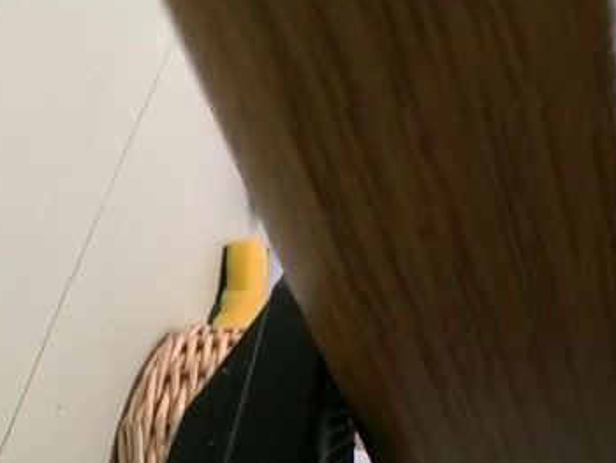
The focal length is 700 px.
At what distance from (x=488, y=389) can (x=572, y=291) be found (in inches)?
0.49

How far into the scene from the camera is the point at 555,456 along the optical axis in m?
0.065

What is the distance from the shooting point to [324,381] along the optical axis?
0.070m

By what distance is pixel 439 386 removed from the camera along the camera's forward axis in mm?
62

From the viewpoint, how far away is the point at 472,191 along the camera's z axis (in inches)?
2.07

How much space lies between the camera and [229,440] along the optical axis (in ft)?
0.211

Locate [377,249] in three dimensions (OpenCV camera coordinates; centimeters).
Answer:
(0.6, 0.1, 5.6)

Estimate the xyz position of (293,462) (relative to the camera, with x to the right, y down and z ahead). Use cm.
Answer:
(-0.1, 1.9, 6.0)

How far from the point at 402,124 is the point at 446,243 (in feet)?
0.034

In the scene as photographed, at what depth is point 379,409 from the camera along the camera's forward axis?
6.5 centimetres

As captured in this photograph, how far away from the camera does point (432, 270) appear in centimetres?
5.6

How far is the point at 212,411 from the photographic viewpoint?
0.226 ft

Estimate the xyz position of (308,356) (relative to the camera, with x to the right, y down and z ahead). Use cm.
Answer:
(0.0, 1.2, 7.0)

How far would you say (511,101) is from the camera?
0.163 feet

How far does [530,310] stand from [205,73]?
32 millimetres
